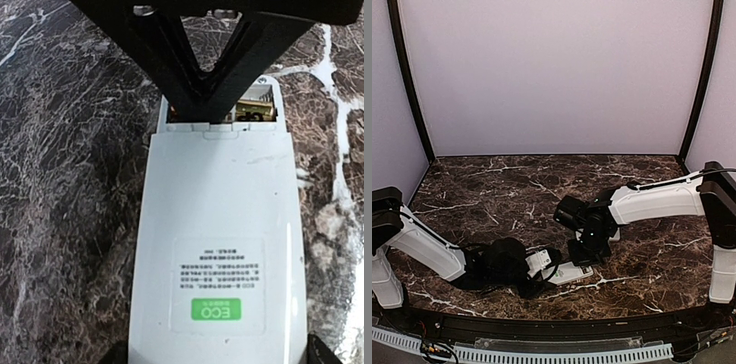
1. Distance, please: fingertips to the remote control at pixel (218, 270). No need to be exact.
From the end effector fingertips to the remote control at pixel (218, 270) it is 1 inch.
